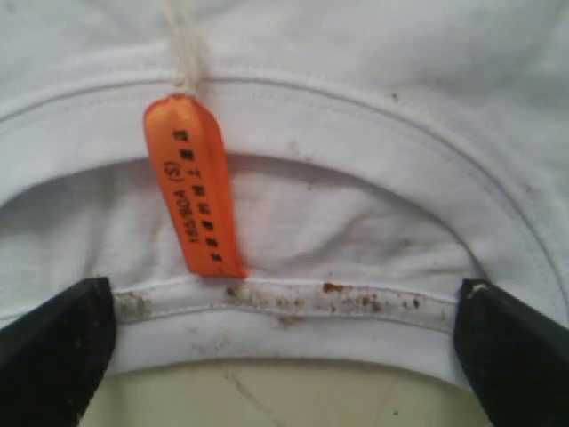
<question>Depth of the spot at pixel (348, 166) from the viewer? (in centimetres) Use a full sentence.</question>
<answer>The range from the camera to the spot at pixel (348, 166) is 11.0 centimetres.</answer>
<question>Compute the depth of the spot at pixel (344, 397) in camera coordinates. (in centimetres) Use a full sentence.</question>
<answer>The spot at pixel (344, 397) lies at roughly 13.5 centimetres from the camera.</answer>
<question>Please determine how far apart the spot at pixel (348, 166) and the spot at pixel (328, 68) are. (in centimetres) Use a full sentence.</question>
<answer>Between the spot at pixel (348, 166) and the spot at pixel (328, 68), the distance is 2.4 centimetres.</answer>
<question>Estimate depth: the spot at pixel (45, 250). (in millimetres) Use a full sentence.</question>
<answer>The depth of the spot at pixel (45, 250) is 120 millimetres.</answer>
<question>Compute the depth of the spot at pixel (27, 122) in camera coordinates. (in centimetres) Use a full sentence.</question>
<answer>Relative to the camera, the spot at pixel (27, 122) sits at a depth of 11.0 centimetres.</answer>
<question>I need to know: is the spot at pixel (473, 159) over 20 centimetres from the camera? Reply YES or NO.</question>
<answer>NO</answer>
